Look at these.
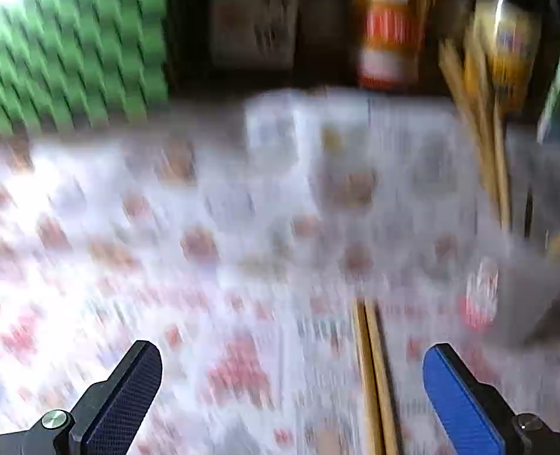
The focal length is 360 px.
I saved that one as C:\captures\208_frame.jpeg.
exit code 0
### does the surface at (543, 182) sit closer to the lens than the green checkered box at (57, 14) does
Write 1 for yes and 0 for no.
0

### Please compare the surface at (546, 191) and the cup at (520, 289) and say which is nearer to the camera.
The cup at (520, 289) is nearer.

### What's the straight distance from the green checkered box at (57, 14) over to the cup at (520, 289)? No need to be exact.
Roughly 344 mm in a straight line.

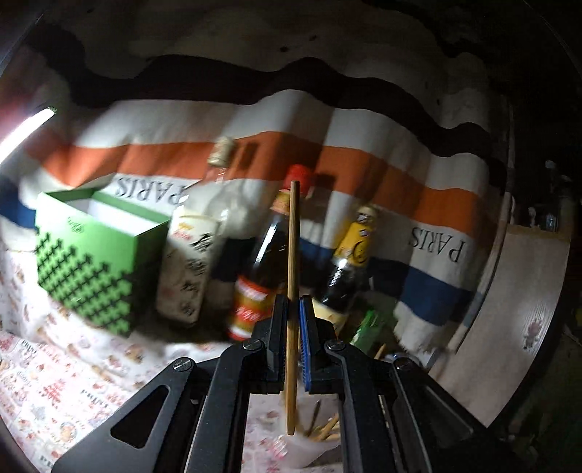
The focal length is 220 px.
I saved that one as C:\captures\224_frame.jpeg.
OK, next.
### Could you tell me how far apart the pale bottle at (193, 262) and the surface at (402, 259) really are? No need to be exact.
Approximately 330 mm.

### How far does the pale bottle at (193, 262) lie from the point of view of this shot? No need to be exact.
It's about 247 mm away.

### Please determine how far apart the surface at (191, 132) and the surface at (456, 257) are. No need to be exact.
They're about 424 mm apart.

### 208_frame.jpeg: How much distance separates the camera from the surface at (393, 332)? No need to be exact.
262 mm.

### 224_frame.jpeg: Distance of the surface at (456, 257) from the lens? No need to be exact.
259 mm or so.

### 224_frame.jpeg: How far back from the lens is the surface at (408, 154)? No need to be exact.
Close to 290 mm.

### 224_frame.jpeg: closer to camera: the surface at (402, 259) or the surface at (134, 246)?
It looks like the surface at (134, 246) is nearer.

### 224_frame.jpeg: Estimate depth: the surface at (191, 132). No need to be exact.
That's 271 mm.

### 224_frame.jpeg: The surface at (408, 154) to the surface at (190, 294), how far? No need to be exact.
Around 369 mm, point to point.

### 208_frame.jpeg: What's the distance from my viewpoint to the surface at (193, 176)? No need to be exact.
Its depth is about 252 mm.

